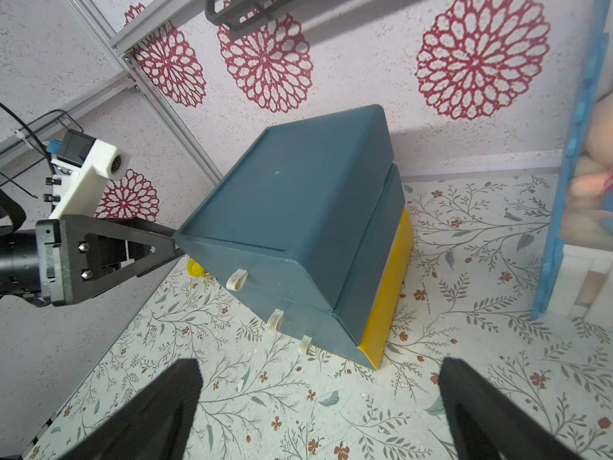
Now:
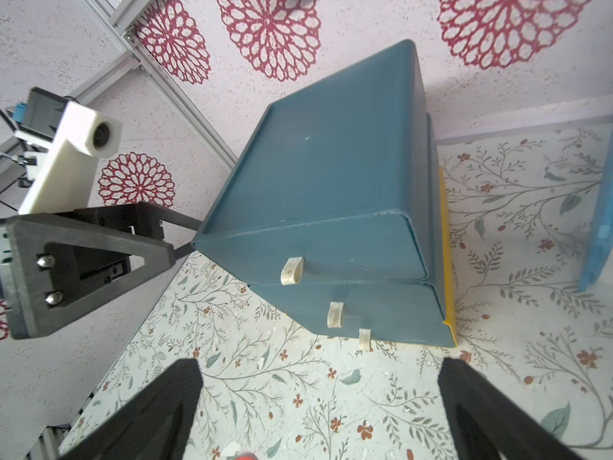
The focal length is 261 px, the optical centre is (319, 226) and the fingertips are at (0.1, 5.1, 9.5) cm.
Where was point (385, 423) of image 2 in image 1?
[360, 443]
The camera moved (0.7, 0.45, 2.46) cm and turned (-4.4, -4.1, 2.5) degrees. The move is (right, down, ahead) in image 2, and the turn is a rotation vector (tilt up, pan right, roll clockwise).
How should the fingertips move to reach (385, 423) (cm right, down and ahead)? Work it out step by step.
Same point in image 1: (360, 443)
Lens distortion: small, but non-square pixels can throw off triangulation
Estimated depth ≈ 28.0 cm
Right of the camera ≈ 7.1 cm
Down from the camera ≈ 19.7 cm
From the fingertips = (right, down, depth) − fingertips = (7.1, 19.7, 28.0) − (0.1, 5.1, 9.5) = (7.0, 14.6, 18.5) cm
Between the fingers? no
